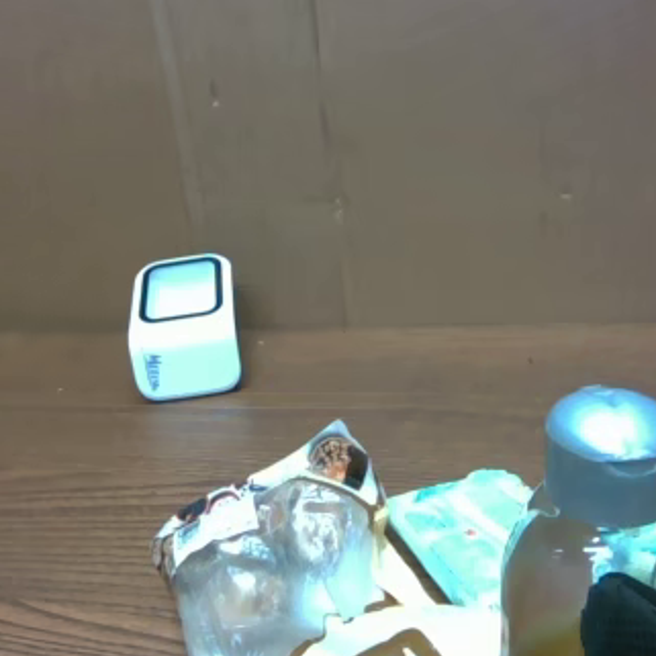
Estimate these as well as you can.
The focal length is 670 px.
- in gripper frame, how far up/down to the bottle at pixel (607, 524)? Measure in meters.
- The up/down offset of the bottle at pixel (607, 524) from the tool axis, in the gripper's own frame, is 0.037 meters down.
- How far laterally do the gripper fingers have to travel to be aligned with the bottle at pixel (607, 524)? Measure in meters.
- Roughly 0.086 meters right for the bottle at pixel (607, 524).
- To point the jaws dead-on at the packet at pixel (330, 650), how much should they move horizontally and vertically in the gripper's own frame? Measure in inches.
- To center the packet at pixel (330, 650) on the tool axis, the gripper moves 1.0 inches right and 5.8 inches down.
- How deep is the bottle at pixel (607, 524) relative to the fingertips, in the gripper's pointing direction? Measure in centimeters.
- 6.5 centimeters from the fingertips.
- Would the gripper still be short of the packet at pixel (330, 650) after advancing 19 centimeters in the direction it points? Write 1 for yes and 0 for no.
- 0
